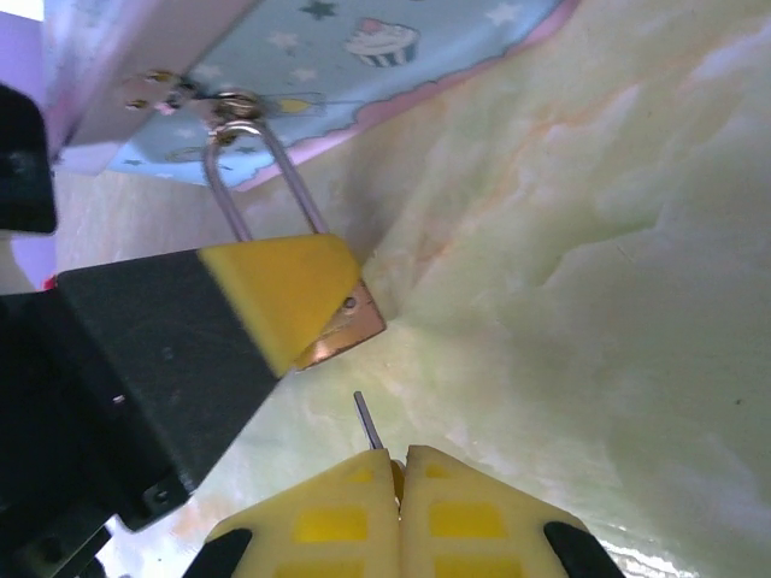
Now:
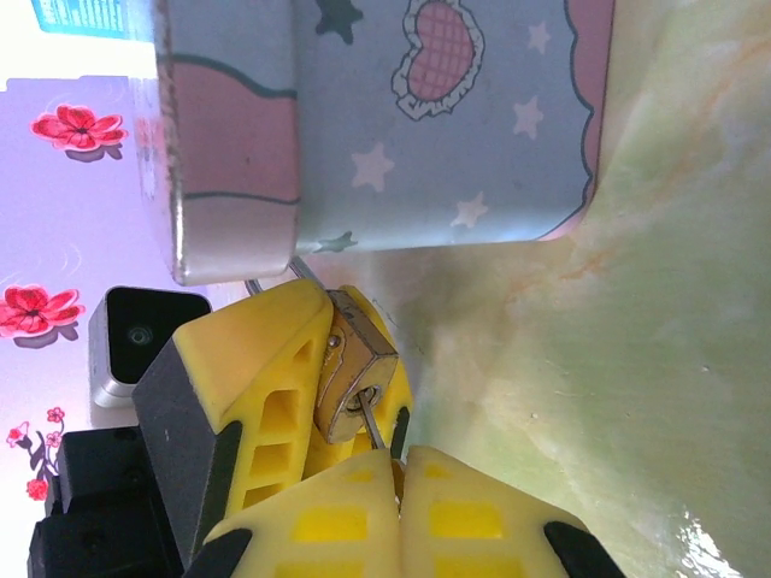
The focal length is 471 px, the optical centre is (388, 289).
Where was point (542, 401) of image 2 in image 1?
[394, 353]
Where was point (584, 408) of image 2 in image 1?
[423, 356]
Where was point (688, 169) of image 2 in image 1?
[500, 193]
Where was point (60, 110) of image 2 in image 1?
out of view
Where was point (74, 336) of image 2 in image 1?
out of view
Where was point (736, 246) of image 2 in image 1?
[520, 244]
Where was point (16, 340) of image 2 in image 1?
out of view
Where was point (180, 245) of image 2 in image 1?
moved
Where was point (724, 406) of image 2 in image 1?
[505, 346]
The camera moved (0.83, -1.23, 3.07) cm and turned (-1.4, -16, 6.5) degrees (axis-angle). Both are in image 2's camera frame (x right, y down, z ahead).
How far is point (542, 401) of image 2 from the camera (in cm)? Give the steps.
Same point in image 1: (394, 353)
Lens distortion: small
Corrected for the turn = (394, 353) rotated by (1.4, 16, -6.5) degrees = (536, 335)
Shift in y = 335 - 401 = -66 px
Pixels from centre = 335 - 289 = 46 px
Depth = (focal length · move down - pixels from centre · move ahead) / shift = (471 · (-1.23) - 46 · 3.07) / (-66) = (-579.33 - 141.22) / (-66) = -720.55 / (-66) = 10.9 cm
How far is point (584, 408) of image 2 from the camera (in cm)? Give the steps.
Same point in image 1: (423, 356)
Lens distortion: small
Corrected for the turn = (423, 356) rotated by (1.4, 16, -6.5) degrees = (569, 336)
Shift in y = 336 - 408 = -72 px
Pixels from centre = 336 - 289 = 47 px
Depth = (focal length · move down - pixels from centre · move ahead) / shift = (471 · (-1.23) - 47 · 3.07) / (-72) = (-579.33 - 144.29) / (-72) = -723.62 / (-72) = 10.1 cm
